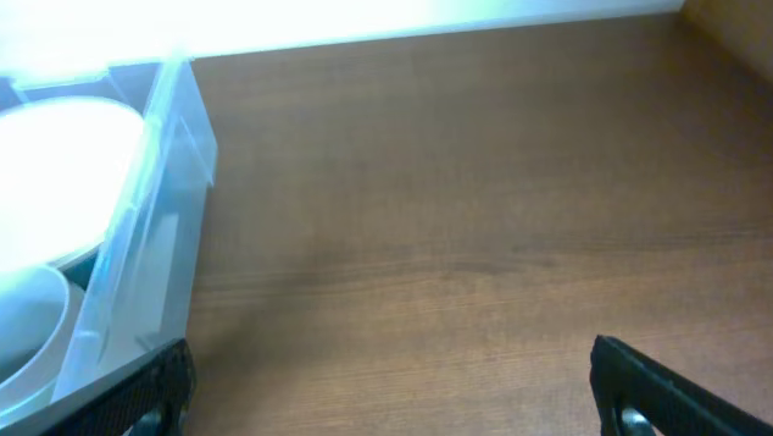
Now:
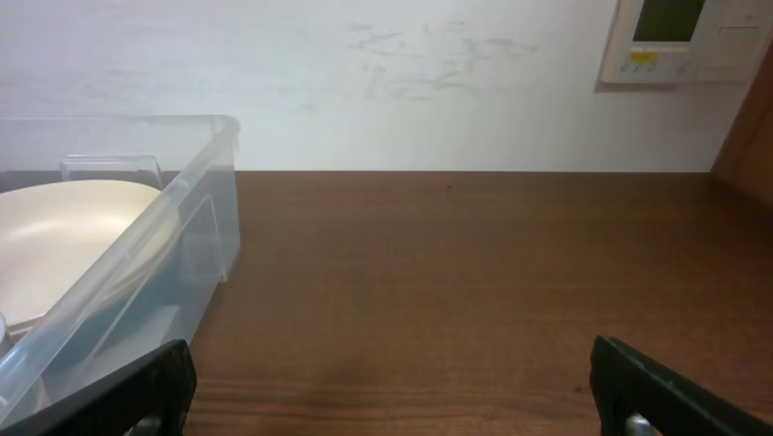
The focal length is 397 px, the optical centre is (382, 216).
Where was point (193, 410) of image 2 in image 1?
[214, 298]
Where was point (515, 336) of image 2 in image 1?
[469, 209]
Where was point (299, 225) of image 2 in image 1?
[269, 116]
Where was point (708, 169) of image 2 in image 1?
[679, 7]
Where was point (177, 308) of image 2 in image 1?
[177, 215]
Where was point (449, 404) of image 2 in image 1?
[414, 272]
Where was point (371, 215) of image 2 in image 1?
[338, 98]
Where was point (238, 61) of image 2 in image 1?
out of view
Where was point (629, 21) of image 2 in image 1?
out of view
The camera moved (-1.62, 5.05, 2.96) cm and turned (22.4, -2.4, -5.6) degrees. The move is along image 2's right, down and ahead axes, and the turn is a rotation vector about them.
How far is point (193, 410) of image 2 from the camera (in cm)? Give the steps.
Match in image 1: (214, 298)
Lens distortion: small
Without the rotation = (214, 298) rotated by (-22.4, 2.4, 5.6) degrees = (190, 460)
Disparity in y = 460 - 410 = 50 px
Pixels from centre = 460 - 216 = 244 px
Depth = (focal length * move down - pixels from centre * move ahead) / disparity = (397 * 5.05 - 244 * 2.96) / 50 = (2004.85 - 722.24) / 50 = 1282.61 / 50 = 25.7 cm
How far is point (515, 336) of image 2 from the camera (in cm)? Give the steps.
Match in image 1: (469, 209)
Lens distortion: small
Without the rotation = (469, 209) rotated by (-22.4, 2.4, 5.6) degrees = (487, 383)
Disparity in y = 383 - 336 = 47 px
Pixels from centre = 383 - 216 = 167 px
Depth = (focal length * move down - pixels from centre * move ahead) / disparity = (397 * 5.05 - 167 * 2.96) / 47 = (2004.85 - 494.32) / 47 = 1510.53 / 47 = 32.1 cm
